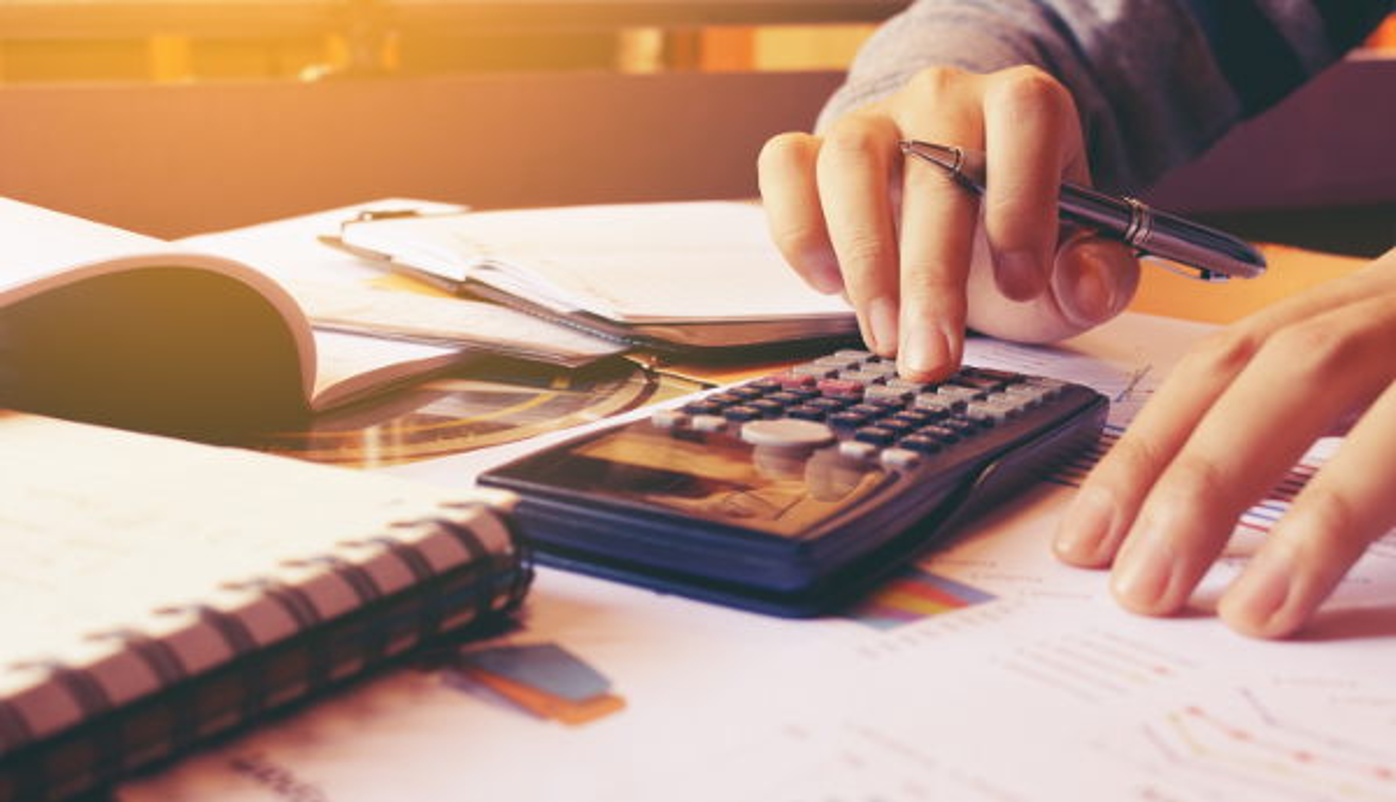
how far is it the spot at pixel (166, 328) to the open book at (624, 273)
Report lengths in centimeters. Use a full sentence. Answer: Measured in 3D, the distance from the spot at pixel (166, 328) to the open book at (624, 273) is 16.4 cm.
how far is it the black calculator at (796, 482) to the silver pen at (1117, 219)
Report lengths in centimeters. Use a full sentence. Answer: Measured in 3D, the distance from the black calculator at (796, 482) to the silver pen at (1117, 219) is 17.4 cm.
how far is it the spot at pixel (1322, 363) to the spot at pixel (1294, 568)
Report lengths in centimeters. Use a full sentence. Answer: Measured in 3D, the distance from the spot at pixel (1322, 363) to the spot at pixel (1294, 568) is 5.3 cm.
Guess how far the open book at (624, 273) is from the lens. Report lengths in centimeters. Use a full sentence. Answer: The estimated depth of the open book at (624, 273) from the camera is 52.7 cm.
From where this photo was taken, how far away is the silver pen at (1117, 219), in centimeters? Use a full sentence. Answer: The camera sees the silver pen at (1117, 219) at a depth of 46.4 cm.
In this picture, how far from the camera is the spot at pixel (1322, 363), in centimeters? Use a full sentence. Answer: Along the camera's viewing axis, the spot at pixel (1322, 363) is 33.6 cm out.
